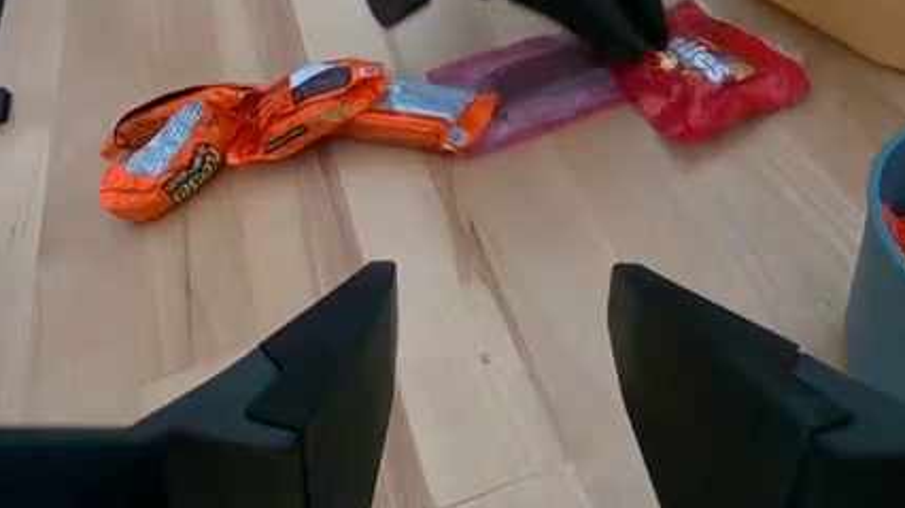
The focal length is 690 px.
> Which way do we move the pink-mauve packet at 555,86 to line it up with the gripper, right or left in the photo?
left
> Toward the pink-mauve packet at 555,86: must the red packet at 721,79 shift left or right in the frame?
left
